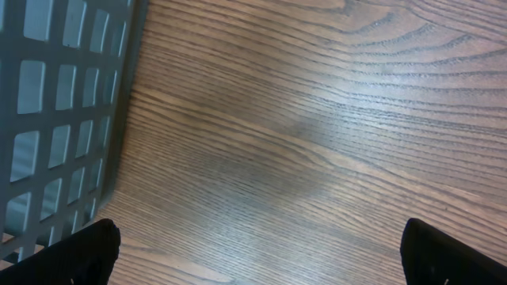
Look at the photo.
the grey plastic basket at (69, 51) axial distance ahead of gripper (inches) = 3
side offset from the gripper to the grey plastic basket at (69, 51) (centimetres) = left 10
